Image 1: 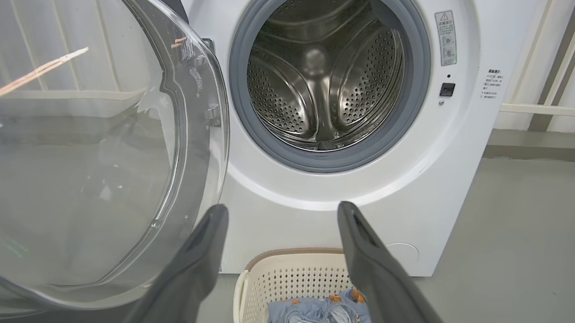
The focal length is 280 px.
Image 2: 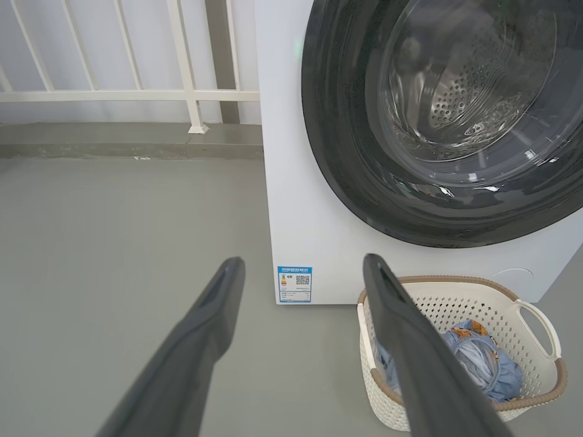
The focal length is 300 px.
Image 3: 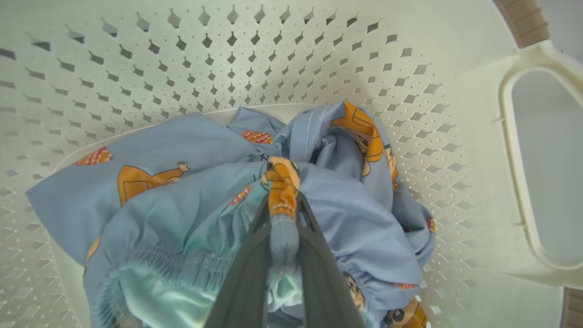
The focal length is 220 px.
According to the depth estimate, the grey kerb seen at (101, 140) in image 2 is 43 inches from the camera.
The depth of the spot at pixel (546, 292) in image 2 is 25 inches.
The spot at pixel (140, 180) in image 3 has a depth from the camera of 5 inches.
